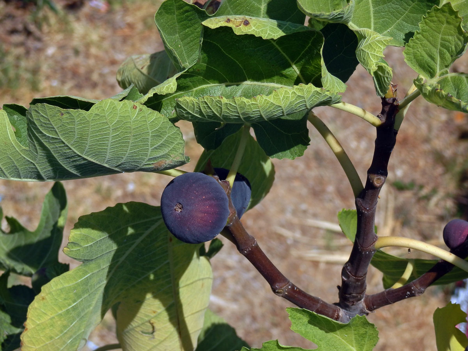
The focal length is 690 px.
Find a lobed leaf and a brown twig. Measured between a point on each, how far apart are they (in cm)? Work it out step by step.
Lobed leaf: pixel (246, 68), depth ≈ 44.0 cm
Brown twig: pixel (367, 212), depth ≈ 45.0 cm
Offset across the image ≈ 12.2 cm
Depth offset = 45.0 - 44.0 = 1.0 cm
Straight-line distance = √(offset across the image² + depth offset²) = √(12.2² + 1.0²) = 12.2 cm
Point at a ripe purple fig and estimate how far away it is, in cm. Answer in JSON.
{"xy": [194, 207], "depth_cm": 43.1}
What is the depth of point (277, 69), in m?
0.44
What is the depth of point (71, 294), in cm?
48.4
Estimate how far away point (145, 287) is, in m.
0.55
